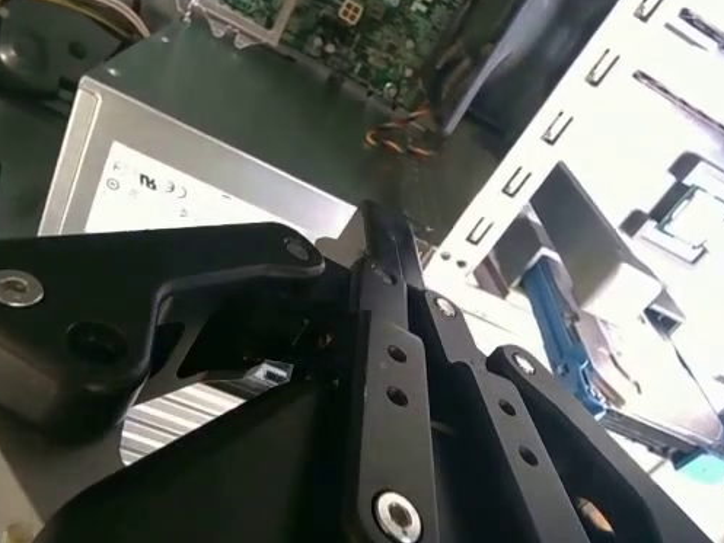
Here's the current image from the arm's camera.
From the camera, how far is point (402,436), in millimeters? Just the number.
75
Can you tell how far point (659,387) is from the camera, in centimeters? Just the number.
31.7
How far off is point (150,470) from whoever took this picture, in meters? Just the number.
0.064
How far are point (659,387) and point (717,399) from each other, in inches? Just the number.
9.1
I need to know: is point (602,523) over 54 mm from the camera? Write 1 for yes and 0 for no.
1
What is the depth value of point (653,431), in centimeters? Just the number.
29.1
